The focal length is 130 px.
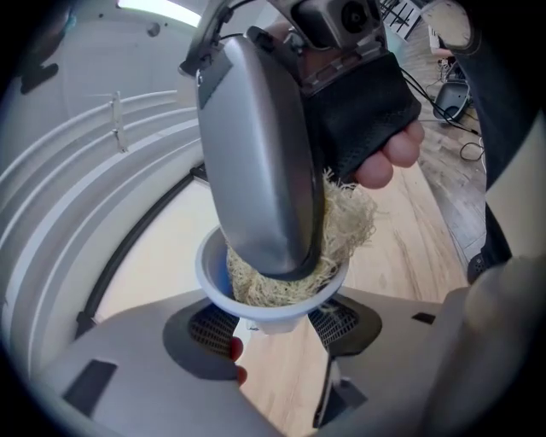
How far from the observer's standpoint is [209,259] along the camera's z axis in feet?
0.202

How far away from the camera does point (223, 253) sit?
0.239ft

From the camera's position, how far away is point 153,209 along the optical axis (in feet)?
2.912

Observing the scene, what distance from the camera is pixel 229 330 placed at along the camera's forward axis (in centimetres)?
7.0

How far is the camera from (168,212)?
3.243ft

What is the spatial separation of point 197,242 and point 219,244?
106.9cm

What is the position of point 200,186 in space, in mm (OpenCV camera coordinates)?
(-809, -380, 1310)

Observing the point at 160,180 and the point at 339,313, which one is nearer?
the point at 339,313

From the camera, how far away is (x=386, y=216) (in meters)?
0.186

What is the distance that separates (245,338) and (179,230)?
0.948 m

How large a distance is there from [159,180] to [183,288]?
2.959 feet

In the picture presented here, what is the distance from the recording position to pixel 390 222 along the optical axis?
0.176 metres

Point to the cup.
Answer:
(210, 274)

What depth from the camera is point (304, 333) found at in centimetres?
23.5

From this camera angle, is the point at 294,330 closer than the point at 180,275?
Yes

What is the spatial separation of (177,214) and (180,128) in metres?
0.934

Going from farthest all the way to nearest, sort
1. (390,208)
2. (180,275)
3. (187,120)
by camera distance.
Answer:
(187,120) → (180,275) → (390,208)

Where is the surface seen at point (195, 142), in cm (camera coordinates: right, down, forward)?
(-86.5, -87.8, 120.4)
